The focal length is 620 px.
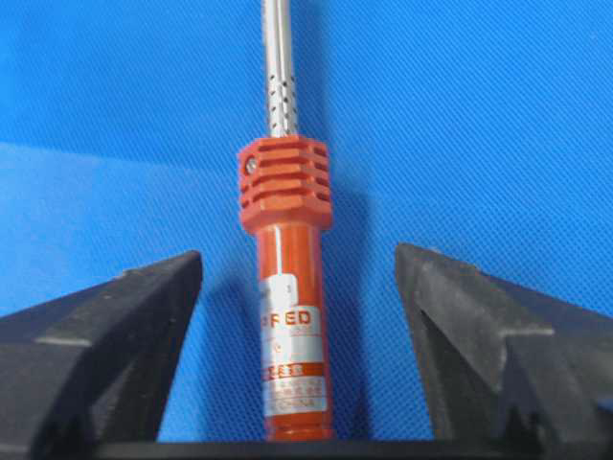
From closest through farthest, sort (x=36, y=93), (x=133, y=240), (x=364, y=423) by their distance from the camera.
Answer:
(x=364, y=423)
(x=133, y=240)
(x=36, y=93)

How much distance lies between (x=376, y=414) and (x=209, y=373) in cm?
4.7

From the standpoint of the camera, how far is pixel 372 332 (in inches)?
6.65

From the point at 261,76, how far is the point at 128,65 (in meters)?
0.048

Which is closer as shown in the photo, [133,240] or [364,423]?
[364,423]

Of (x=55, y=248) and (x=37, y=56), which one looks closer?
(x=55, y=248)

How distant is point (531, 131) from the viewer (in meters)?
0.182

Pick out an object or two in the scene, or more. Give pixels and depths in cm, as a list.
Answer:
- red-orange handle [292,326]: 15.4 cm

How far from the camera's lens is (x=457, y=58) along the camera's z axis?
194 mm

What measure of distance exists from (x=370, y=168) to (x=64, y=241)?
0.097 metres

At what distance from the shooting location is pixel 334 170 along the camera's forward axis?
187 millimetres

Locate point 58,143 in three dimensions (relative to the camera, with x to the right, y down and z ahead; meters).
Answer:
(-0.081, -0.032, 0.207)

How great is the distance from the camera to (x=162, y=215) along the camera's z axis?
0.628 ft

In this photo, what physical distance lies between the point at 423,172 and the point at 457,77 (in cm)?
3.4

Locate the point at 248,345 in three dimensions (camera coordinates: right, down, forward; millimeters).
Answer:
(-15, 30, 173)

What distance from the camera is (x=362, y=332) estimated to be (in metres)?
0.169

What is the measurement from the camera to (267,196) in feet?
0.527

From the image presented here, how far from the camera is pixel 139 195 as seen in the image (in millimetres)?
195
